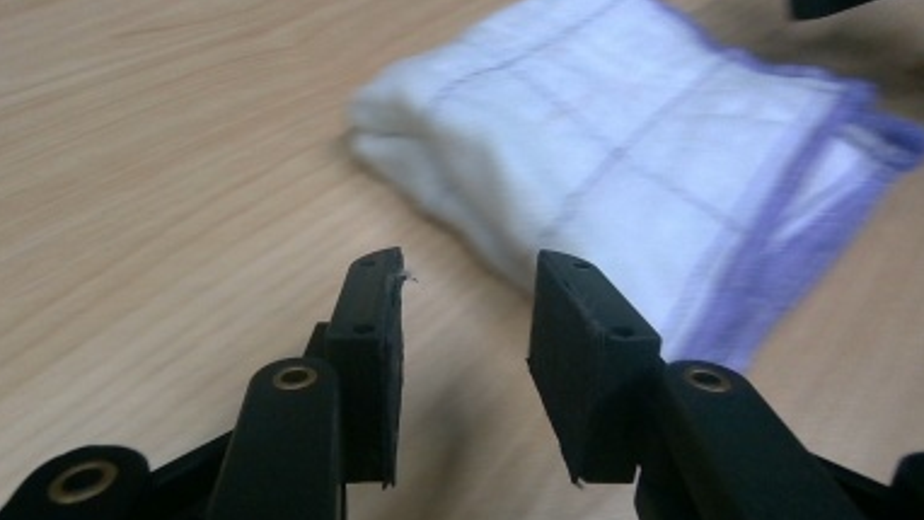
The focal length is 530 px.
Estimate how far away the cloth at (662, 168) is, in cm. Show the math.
True span ≈ 14.1 cm
Edges: (431, 53), (836, 256)
Span in pixels = √((836 − 431)² + (256 − 53)²) = 453 px
Distance from the camera = focal length × true span / span in pixels = 530 × 14.1 / 453 = 16.5 cm
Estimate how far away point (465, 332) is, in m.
0.140
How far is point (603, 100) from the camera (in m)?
0.163
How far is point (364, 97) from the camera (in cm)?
16.0
